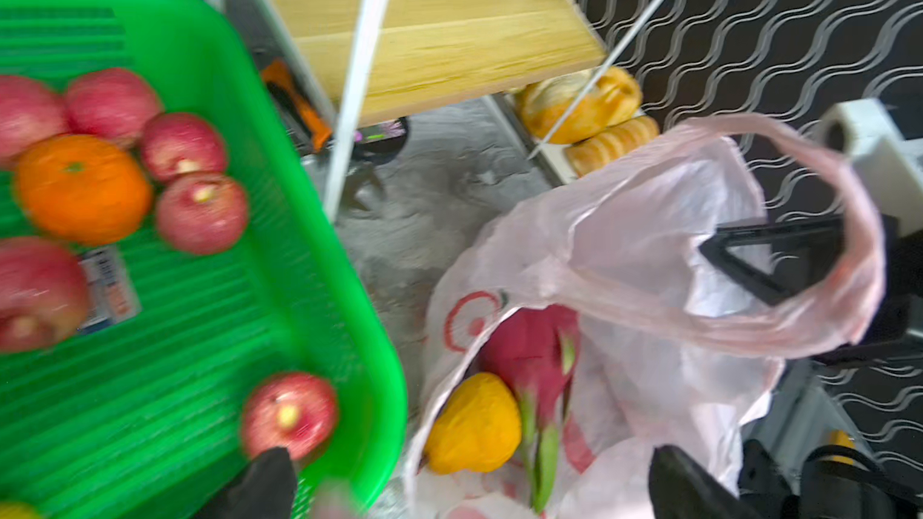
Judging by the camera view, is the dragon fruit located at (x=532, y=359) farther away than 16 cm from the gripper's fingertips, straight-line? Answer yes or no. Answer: yes
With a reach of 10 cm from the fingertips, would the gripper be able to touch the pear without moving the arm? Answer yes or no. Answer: no
